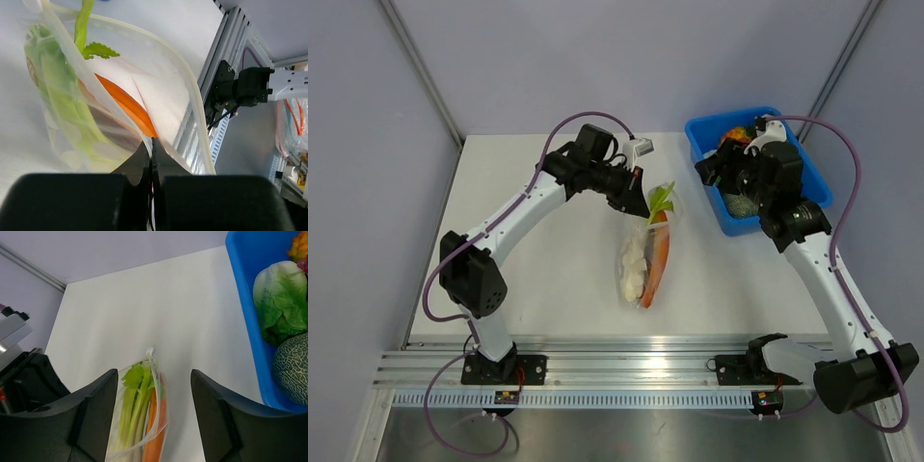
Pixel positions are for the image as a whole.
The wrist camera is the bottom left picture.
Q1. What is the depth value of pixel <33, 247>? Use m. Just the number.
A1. 0.682

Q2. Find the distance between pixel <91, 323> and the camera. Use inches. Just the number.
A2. 27.8

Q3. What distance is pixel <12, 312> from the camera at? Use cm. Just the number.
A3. 18.7

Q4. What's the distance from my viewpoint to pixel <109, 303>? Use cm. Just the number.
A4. 69.4

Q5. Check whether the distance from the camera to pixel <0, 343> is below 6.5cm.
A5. Nope.

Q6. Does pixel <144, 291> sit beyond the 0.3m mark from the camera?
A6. Yep.

